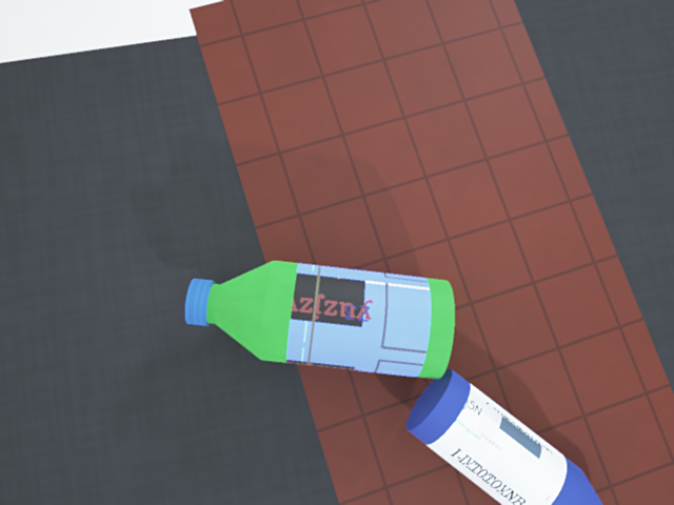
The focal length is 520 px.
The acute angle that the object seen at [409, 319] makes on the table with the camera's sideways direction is 6°.
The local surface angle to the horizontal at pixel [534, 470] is 9°.
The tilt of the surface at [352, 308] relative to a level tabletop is 8°.
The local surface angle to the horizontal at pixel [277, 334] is 28°.
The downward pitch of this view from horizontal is 80°.
